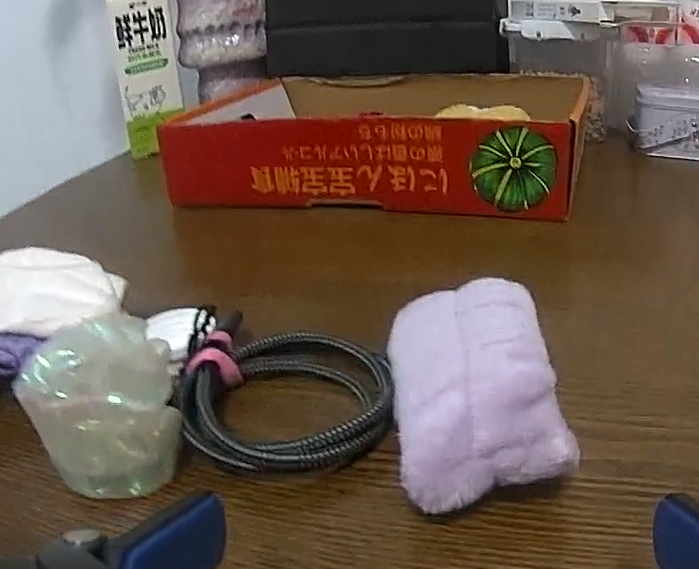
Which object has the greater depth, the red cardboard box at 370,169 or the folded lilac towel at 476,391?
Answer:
red cardboard box
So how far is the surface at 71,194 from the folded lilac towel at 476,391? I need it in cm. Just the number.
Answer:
58.4
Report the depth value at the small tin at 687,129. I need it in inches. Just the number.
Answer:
21.9
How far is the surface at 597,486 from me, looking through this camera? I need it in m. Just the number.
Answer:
0.208
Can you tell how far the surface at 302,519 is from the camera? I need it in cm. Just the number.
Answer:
21.3
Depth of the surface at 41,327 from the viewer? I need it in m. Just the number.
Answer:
0.290
